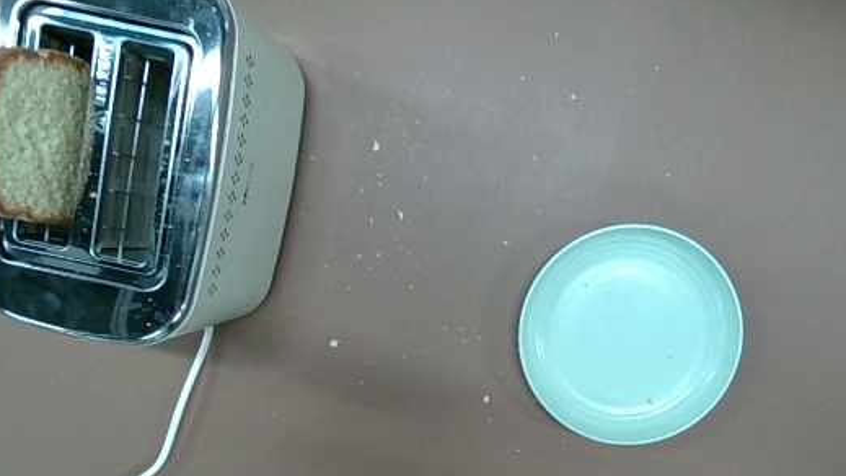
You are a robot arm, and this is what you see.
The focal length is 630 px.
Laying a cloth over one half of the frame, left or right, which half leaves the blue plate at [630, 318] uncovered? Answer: Left.
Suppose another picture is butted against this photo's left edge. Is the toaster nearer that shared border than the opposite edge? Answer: Yes.
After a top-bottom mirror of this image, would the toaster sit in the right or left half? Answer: Left.
